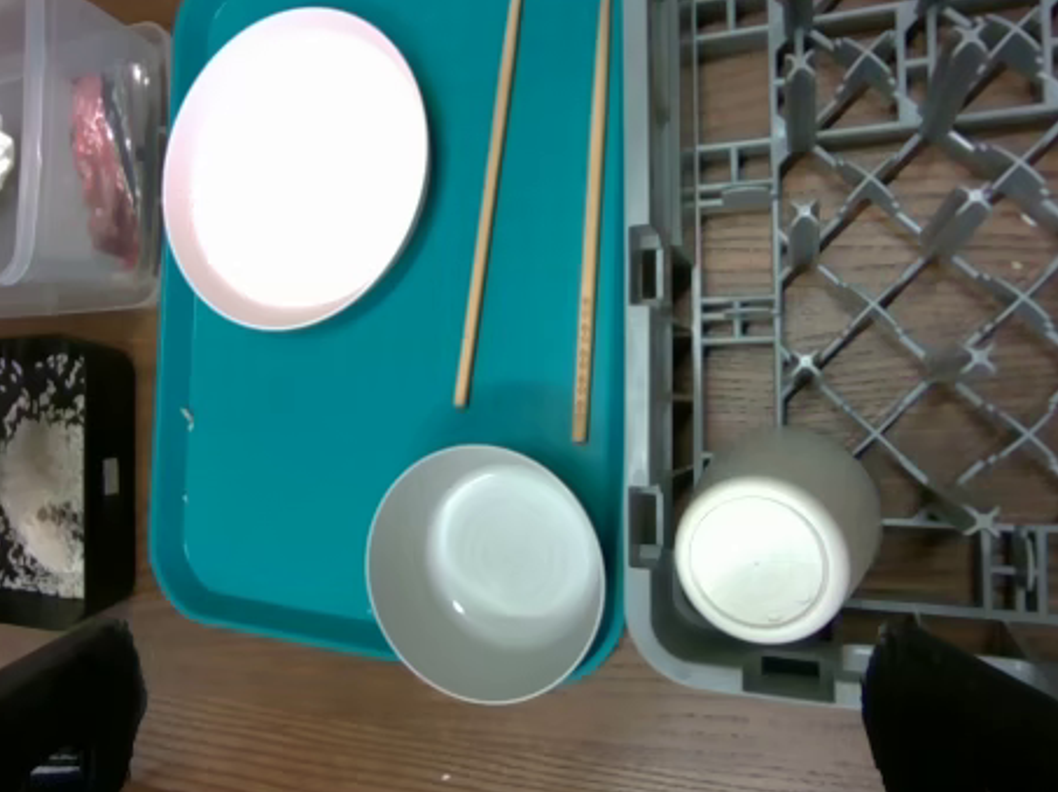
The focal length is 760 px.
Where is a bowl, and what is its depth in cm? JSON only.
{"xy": [484, 547], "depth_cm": 39.3}
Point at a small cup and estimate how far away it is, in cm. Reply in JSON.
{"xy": [778, 524], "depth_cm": 24.0}
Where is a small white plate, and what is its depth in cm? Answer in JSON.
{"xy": [297, 160], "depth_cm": 44.9}
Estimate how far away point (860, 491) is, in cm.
28.4
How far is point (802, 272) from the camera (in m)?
0.341
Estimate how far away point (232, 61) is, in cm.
45.1
